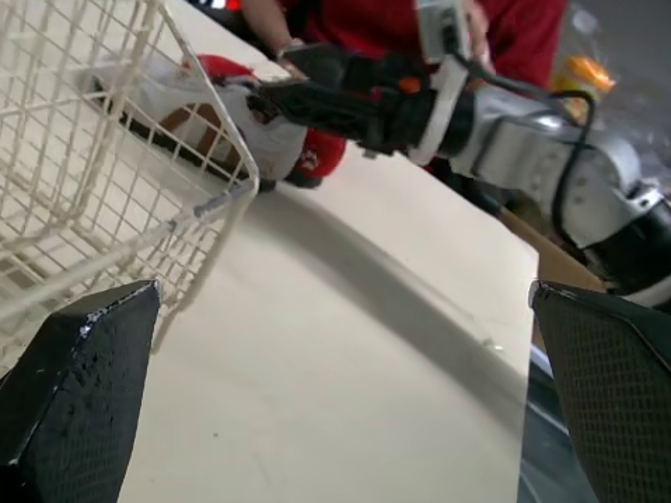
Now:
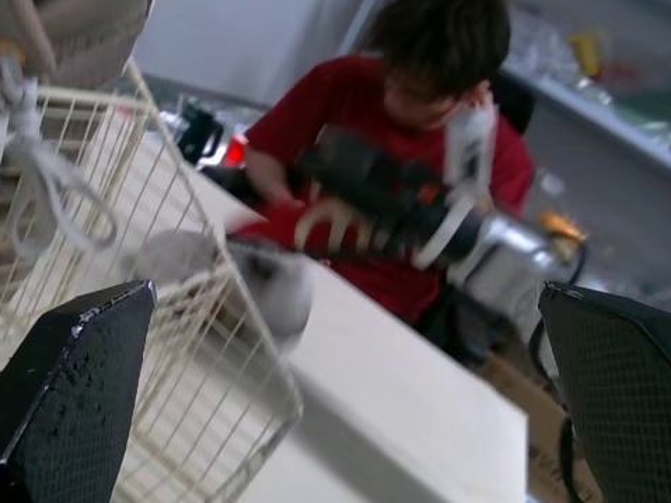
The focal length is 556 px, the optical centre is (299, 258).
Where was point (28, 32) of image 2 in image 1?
out of view
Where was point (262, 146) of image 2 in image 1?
out of view
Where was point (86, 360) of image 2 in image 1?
on the gripper
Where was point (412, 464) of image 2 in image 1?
[412, 290]
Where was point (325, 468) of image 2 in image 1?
[314, 288]
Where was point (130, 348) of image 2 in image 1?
on the gripper
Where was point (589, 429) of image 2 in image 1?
on the gripper
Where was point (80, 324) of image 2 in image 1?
on the gripper
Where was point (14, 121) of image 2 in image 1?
out of view
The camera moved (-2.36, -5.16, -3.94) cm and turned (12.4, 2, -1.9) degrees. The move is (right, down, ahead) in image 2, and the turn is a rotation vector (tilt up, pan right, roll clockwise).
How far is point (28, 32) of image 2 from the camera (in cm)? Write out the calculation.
Same point in image 1: out of view, so can't triangulate
Estimated depth: about 16.3 cm
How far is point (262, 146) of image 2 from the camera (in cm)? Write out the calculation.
Same point in image 1: out of view, so can't triangulate
Estimated depth: about 104.3 cm
